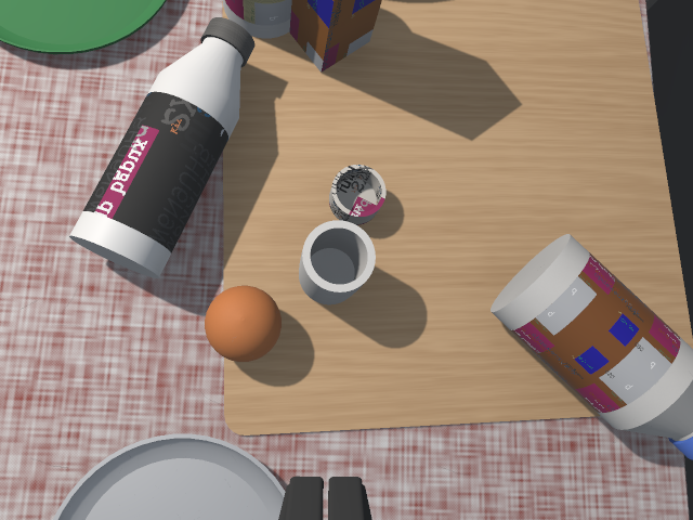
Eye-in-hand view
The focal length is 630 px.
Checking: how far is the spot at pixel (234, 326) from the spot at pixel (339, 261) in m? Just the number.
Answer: 0.082
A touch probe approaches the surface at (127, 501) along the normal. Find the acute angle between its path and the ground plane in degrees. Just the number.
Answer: 90
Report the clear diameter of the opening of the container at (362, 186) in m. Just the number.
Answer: 0.028
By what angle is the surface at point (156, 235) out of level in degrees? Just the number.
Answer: 48
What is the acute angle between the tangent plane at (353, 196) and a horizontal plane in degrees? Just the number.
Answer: 0
